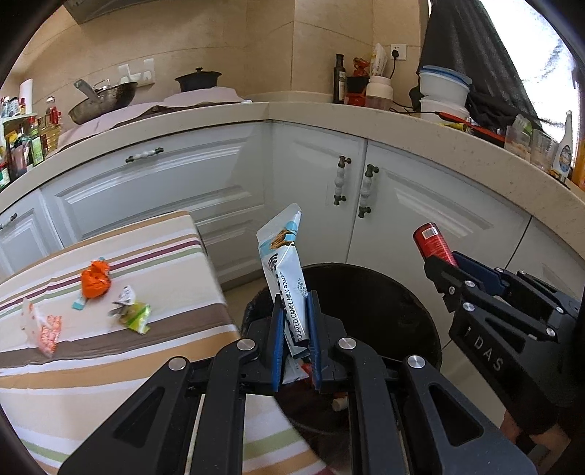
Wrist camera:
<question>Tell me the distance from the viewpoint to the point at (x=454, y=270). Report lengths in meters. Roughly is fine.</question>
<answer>I'd say 0.12 meters.</answer>
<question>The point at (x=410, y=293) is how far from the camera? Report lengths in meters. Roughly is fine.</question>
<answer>Looks like 0.32 meters.</answer>
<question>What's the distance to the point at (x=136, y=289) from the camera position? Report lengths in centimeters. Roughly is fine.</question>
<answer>About 21 centimeters.</answer>
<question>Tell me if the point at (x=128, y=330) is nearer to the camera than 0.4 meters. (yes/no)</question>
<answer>yes</answer>
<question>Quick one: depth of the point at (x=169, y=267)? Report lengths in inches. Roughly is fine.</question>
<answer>Its depth is about 10 inches.</answer>
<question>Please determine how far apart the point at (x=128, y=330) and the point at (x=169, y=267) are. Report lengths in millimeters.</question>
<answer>Roughly 101 millimeters in a straight line.</answer>
